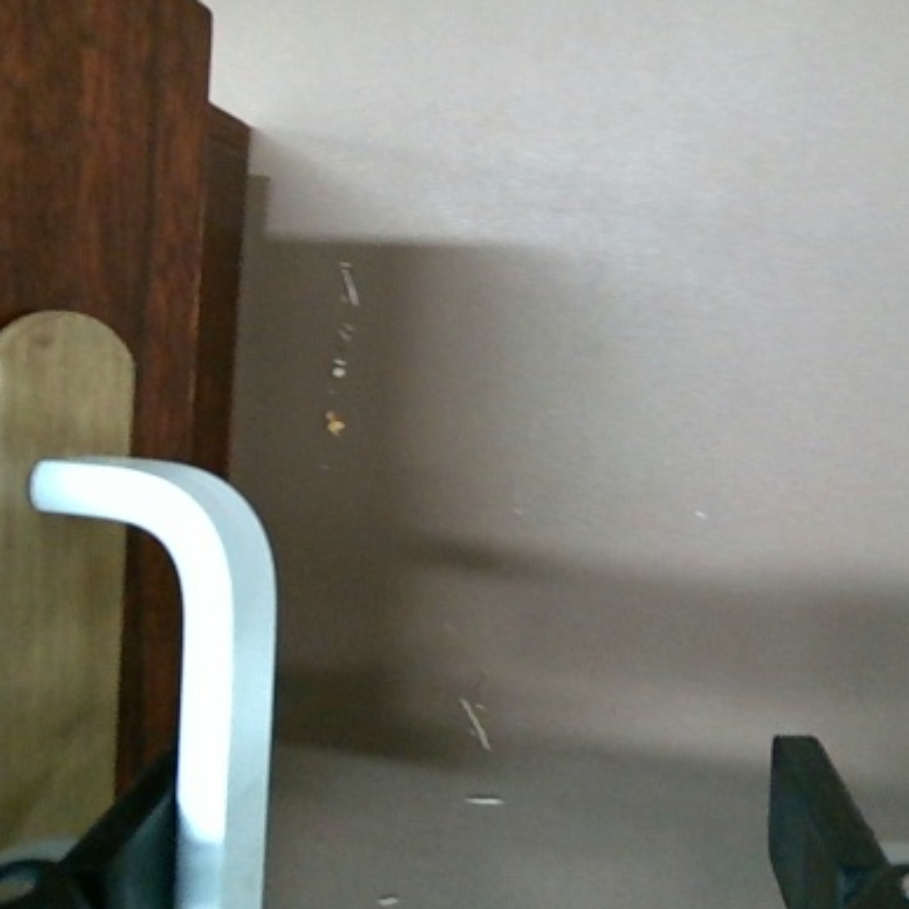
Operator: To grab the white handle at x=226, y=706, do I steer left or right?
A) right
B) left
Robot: B) left
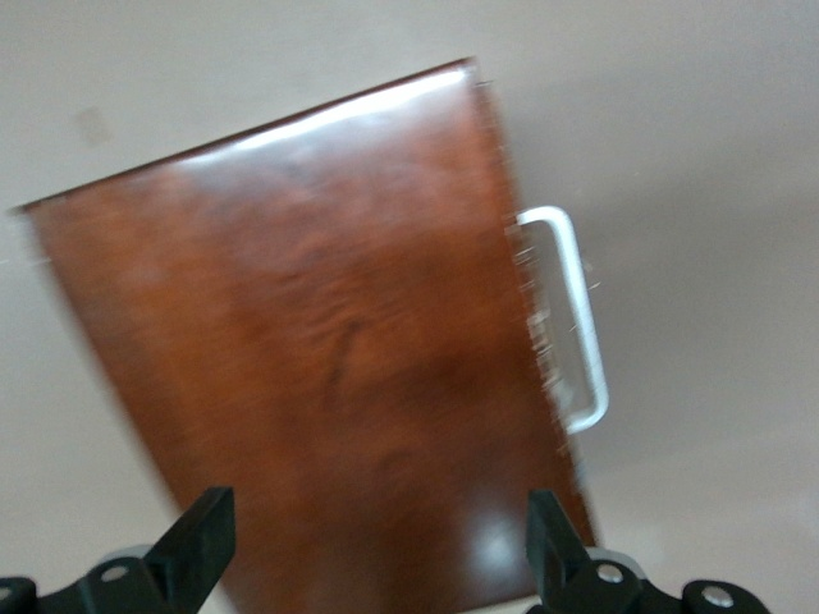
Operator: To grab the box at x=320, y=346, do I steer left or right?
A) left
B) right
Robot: A) left
